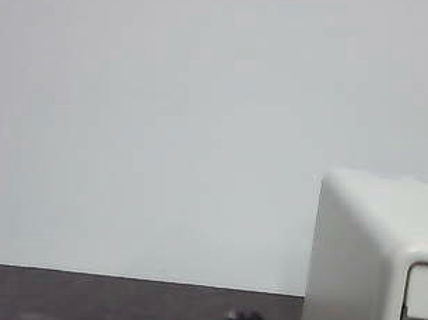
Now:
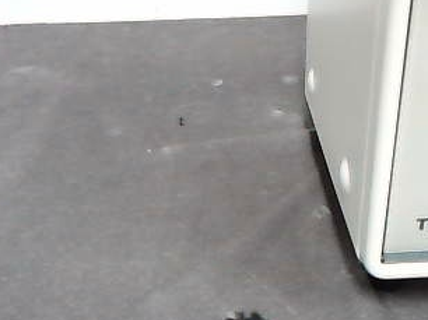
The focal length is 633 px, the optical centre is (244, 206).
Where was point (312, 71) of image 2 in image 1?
out of view
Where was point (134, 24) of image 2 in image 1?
[140, 283]
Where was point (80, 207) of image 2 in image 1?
out of view
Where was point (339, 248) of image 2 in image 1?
out of view
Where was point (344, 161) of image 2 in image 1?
out of view
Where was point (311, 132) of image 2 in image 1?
out of view
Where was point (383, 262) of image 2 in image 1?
out of view
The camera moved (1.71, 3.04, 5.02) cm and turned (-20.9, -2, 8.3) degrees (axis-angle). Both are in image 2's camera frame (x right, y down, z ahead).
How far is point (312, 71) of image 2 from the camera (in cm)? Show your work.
Match in image 1: out of view, so can't triangulate
Estimated depth: about 40.8 cm
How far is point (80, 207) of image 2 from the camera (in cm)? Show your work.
Match in image 1: out of view, so can't triangulate
Estimated depth: about 38.6 cm
